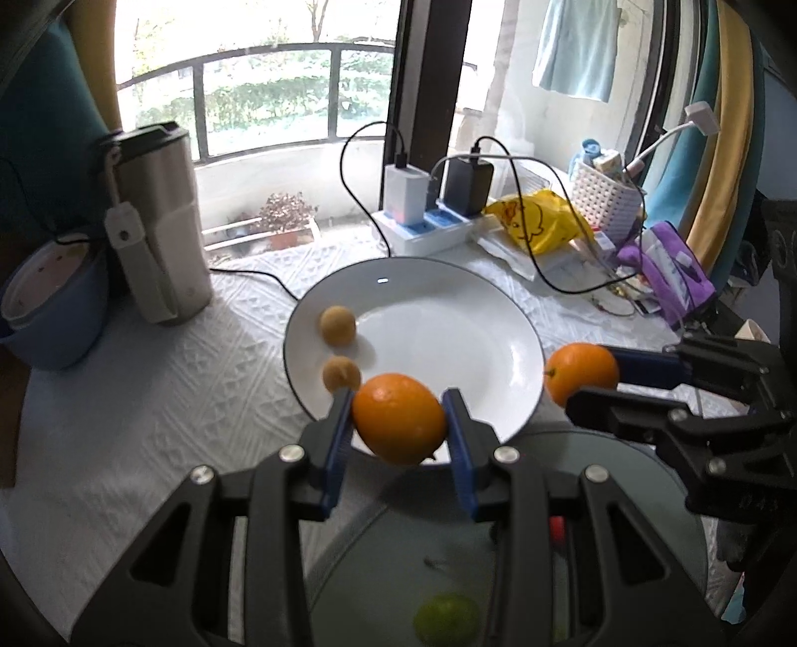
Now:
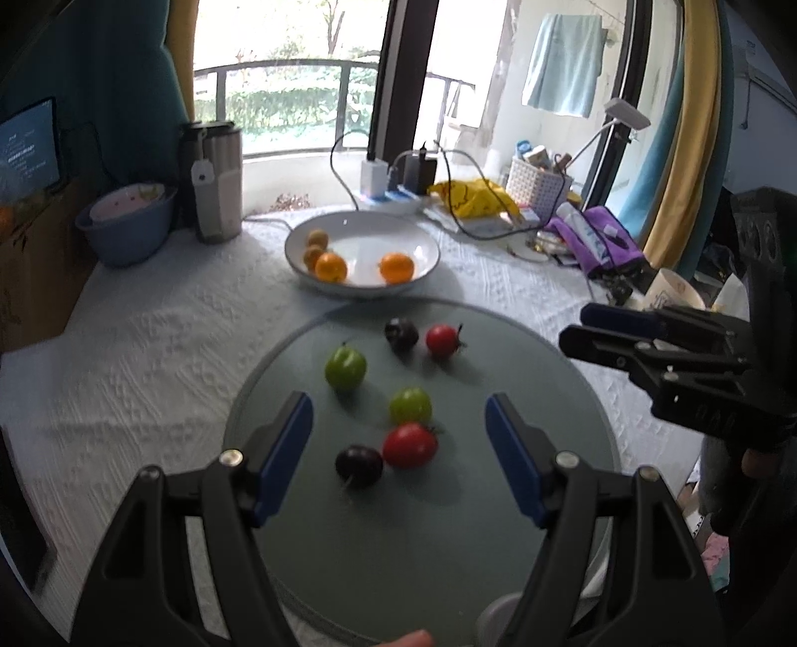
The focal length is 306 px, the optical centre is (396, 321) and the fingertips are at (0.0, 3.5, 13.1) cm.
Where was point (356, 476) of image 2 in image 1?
out of view
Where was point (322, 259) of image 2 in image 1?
[360, 395]
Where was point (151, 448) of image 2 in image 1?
out of view
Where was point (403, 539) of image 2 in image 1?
out of view
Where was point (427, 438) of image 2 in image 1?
out of view
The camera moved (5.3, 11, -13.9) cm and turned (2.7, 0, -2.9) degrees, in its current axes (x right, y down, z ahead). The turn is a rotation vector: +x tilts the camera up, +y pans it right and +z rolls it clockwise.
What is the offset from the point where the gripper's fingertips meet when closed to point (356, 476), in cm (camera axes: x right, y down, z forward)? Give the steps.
Same point in image 1: out of view, so can't triangulate
Depth ≈ 15.9 cm
Right of the camera ≈ -2.3 cm
Down from the camera ≈ 9.0 cm
From the fingertips = (right, down, depth) - fingertips = (-2.3, 9.0, 15.9) - (0.0, 3.5, 13.1) = (-2.3, 5.5, 2.8) cm
Is that point where the fingertips would close? no
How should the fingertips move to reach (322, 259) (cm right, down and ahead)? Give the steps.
Same point in image 1: (360, 395)
Lens distortion: small
With the camera's turn undone = (360, 395) rotated by (-2.7, 0, 2.9) degrees = (355, 408)
Disparity in y = 408 - 259 = 149 px
Pixels from centre = 408 - 321 = 87 px
Depth = (focal length · move down - pixels from centre · move ahead) / disparity = (306 · 11 - 87 · (-13.9)) / 149 = (3366 - (-1209.3)) / 149 = 4575.3 / 149 = 30.7 cm
Right of the camera ≈ -7.7 cm
Down from the camera ≈ -6.5 cm
From the fingertips = (right, down, depth) - fingertips = (-7.7, -6.5, 30.7) - (0.0, 3.5, 13.1) = (-7.7, -10.0, 17.6) cm
Is that point where the fingertips would close? no
